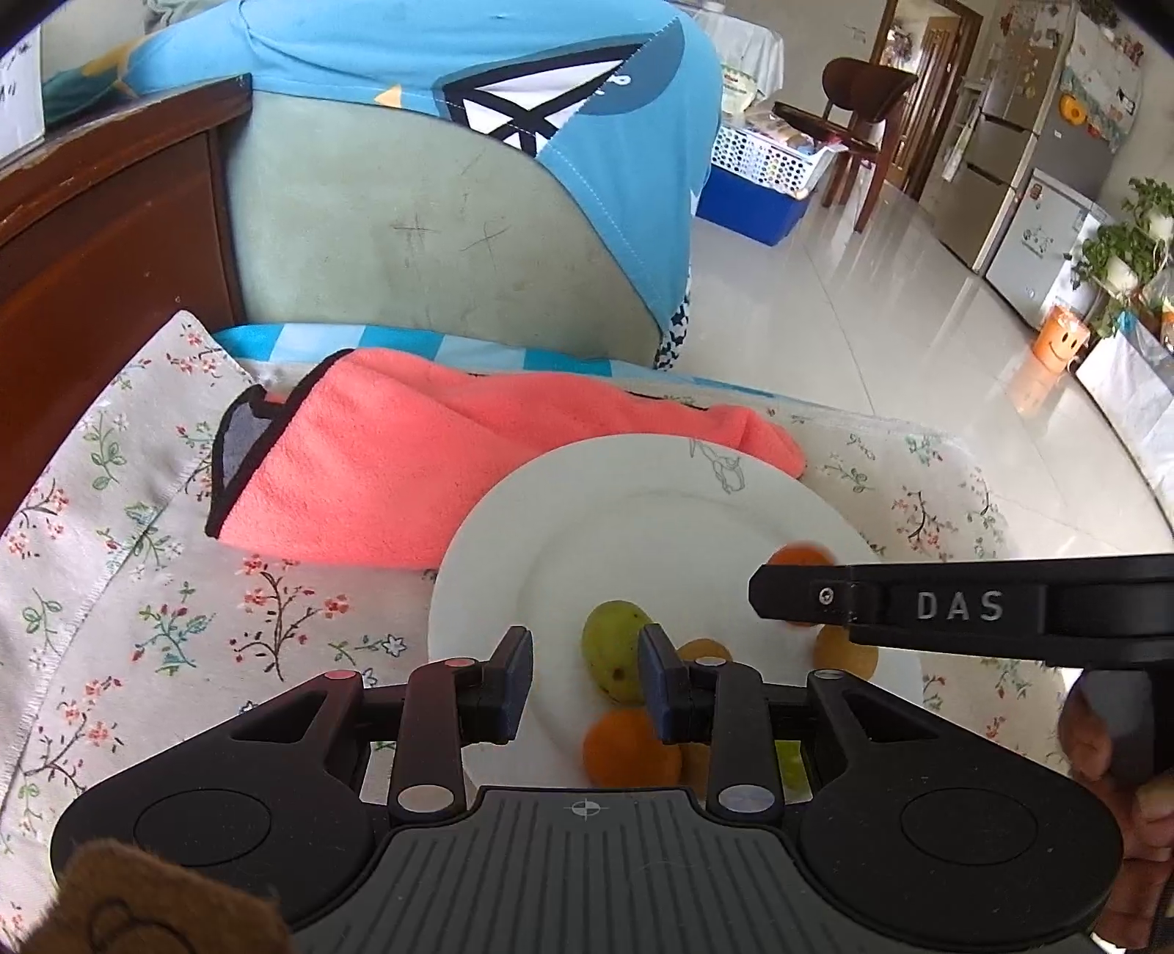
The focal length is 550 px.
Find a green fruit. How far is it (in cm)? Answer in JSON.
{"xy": [613, 646], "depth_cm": 17.8}
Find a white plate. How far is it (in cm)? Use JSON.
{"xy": [624, 478], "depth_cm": 25.0}
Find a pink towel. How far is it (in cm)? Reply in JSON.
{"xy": [441, 456], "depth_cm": 23.0}
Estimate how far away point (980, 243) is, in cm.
209.9
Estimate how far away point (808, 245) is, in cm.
164.9
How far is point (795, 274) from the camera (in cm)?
141.0
